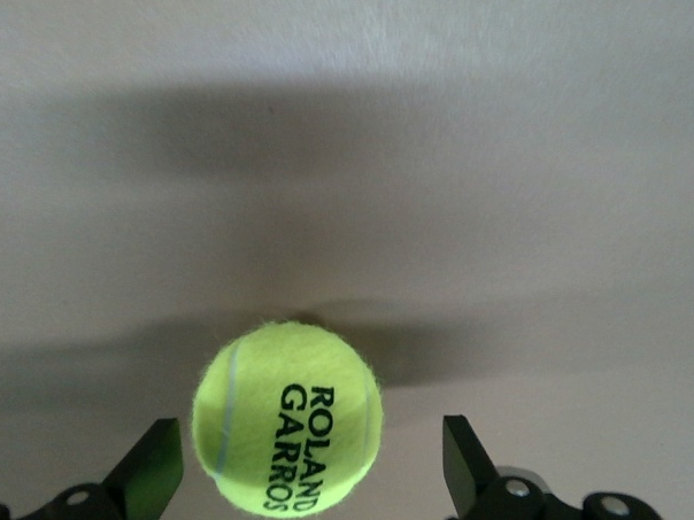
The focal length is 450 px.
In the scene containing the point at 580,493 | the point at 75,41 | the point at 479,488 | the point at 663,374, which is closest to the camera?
the point at 479,488

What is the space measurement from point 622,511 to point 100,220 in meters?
0.182

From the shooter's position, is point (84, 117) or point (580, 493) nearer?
point (84, 117)

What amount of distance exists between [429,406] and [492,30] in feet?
0.510

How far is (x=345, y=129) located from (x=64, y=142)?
100 millimetres

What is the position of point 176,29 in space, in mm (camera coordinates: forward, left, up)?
(144, 56, 76)

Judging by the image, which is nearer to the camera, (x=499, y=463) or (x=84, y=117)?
(x=84, y=117)

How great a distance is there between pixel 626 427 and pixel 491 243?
12.3 centimetres

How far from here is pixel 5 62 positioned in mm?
146

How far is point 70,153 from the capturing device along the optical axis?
0.516ft

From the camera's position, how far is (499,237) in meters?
0.175

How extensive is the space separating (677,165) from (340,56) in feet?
0.431

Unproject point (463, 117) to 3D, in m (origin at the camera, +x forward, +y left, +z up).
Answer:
(0.158, -0.041, 0.051)

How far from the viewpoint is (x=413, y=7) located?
0.475 ft

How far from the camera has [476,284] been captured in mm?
182

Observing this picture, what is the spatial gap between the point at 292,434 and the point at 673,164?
0.169 metres

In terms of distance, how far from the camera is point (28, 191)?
16.2 cm

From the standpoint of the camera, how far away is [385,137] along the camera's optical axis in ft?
0.523

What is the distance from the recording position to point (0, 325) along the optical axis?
0.181 m

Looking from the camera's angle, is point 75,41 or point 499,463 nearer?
point 75,41

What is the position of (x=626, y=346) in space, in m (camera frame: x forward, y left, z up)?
(0.196, -0.124, -0.038)

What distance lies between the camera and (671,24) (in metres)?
0.149

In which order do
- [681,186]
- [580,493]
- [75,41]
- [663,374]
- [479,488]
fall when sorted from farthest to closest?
[580,493]
[663,374]
[681,186]
[75,41]
[479,488]
